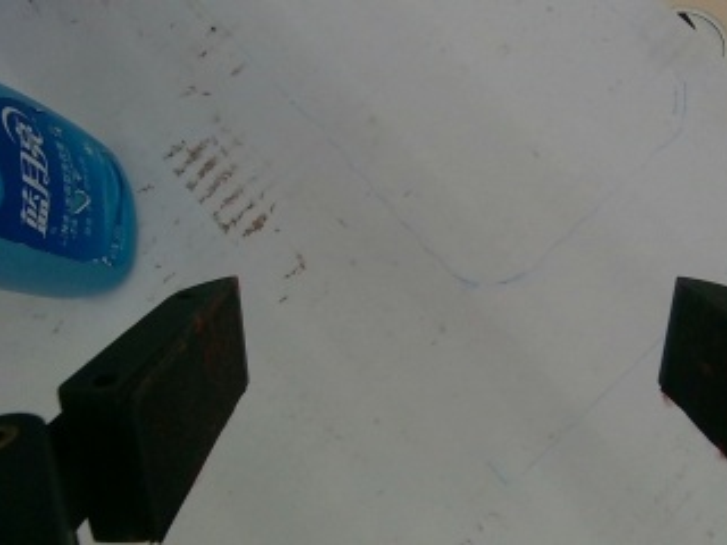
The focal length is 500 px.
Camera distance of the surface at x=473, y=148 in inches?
11.7 inches

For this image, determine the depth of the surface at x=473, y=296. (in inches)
11.1 inches

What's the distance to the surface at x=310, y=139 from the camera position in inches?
12.2 inches

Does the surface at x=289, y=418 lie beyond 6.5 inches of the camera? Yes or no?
yes

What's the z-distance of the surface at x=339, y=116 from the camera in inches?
12.2 inches

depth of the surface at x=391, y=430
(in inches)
10.7 inches

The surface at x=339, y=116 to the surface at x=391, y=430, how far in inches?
7.5 inches

